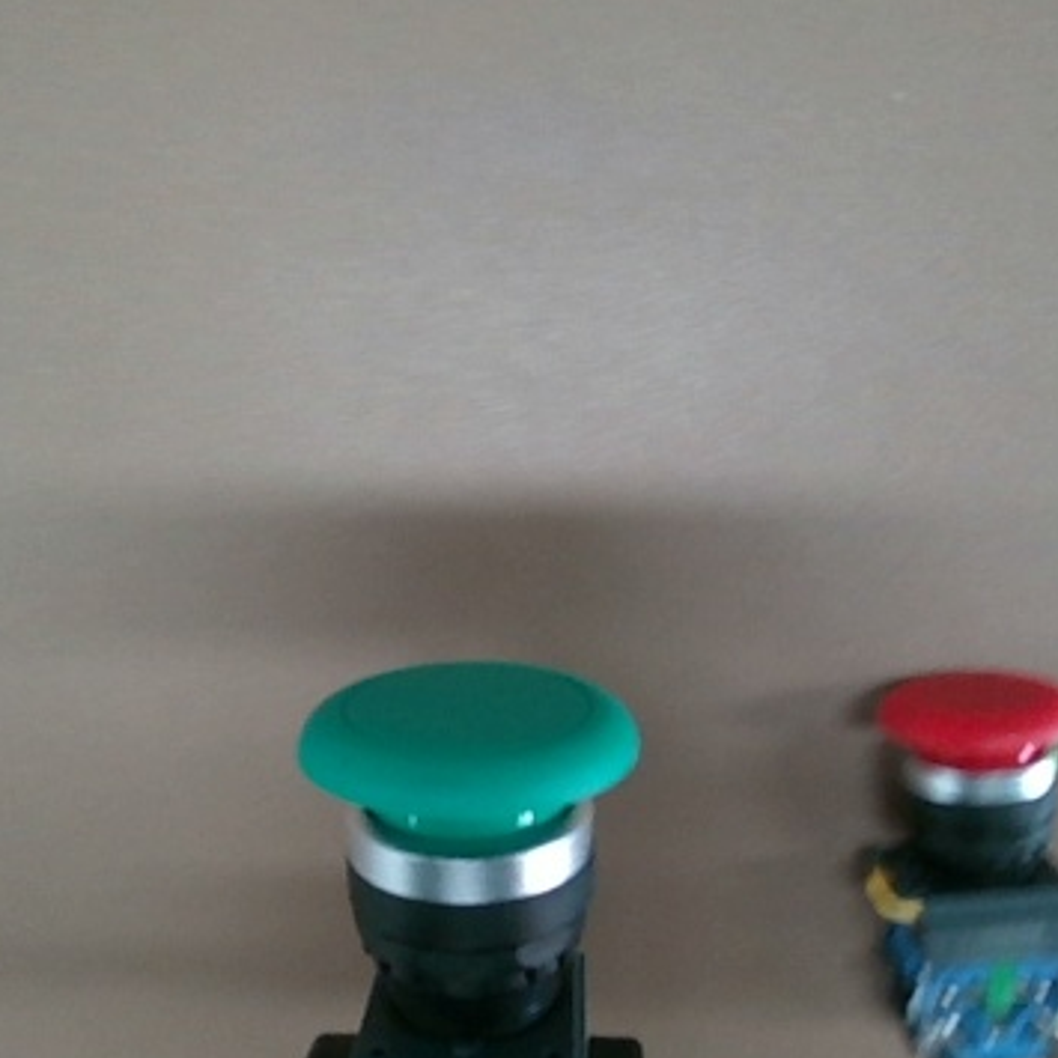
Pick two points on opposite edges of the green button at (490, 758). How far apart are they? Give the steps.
Real size ≈ 4.0 cm
Edges: (299, 758), (636, 758)
Apparent size = 636 - 299 = 337 px
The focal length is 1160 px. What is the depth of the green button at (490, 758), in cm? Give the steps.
Depth = focal length * real size / apparent size = 1160 * 4.0 / 337 = 13.8 cm
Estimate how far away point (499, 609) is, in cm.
24.1
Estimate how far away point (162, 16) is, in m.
0.216
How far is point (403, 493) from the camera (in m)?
0.236
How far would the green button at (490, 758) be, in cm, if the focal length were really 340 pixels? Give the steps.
Depth = focal length * real size / apparent size = 340 * 4.0 / 337 = 4.0 cm
